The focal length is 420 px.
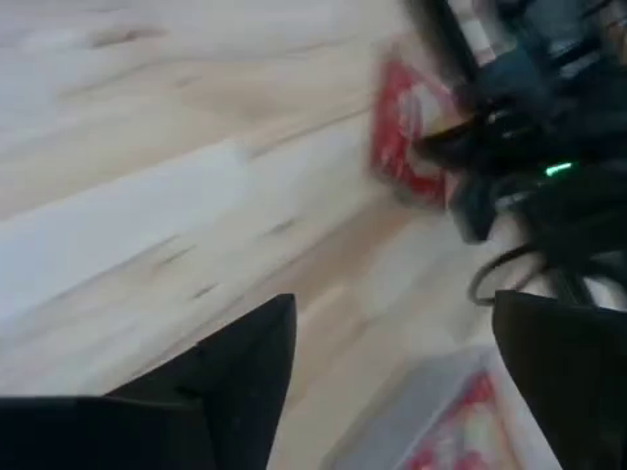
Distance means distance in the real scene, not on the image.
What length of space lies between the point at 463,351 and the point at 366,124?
0.233m

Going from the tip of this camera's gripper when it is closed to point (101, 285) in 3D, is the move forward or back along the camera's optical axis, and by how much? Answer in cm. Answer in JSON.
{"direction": "forward", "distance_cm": 12.5}

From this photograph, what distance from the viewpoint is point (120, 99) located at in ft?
0.868

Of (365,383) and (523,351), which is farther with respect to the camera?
(365,383)

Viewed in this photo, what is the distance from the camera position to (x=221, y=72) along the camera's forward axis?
1.023ft

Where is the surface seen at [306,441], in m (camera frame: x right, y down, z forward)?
(-0.004, 0.136, 0.276)

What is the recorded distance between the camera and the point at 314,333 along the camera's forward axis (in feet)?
0.986

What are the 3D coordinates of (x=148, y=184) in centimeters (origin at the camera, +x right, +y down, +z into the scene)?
(-9.7, -3.0, 26.1)

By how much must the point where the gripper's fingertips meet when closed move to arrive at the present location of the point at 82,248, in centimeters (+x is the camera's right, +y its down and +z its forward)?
(-14.0, -1.3, 12.4)

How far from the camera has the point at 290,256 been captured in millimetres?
306

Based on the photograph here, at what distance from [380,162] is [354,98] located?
64mm

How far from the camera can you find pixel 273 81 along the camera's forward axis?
33.8 cm

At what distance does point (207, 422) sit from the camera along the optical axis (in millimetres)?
64

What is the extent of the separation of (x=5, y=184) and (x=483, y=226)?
314mm

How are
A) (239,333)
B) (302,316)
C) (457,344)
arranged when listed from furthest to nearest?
(457,344), (302,316), (239,333)

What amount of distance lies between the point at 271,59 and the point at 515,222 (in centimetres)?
35.6

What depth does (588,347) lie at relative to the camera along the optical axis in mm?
67

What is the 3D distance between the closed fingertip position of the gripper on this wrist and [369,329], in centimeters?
23.0

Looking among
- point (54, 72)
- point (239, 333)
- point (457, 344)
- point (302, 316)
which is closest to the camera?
point (239, 333)

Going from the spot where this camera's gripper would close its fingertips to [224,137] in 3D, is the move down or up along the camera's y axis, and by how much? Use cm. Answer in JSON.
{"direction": "up", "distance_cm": 8.7}

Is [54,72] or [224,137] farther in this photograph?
[224,137]

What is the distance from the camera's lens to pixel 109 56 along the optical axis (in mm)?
267

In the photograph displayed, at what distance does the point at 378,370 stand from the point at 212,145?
0.206 m

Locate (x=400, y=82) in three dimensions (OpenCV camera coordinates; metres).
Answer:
(0.091, -0.159, 0.437)

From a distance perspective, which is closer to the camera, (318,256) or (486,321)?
(318,256)

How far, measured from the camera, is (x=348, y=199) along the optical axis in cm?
35.3

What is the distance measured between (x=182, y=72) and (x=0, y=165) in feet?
0.402
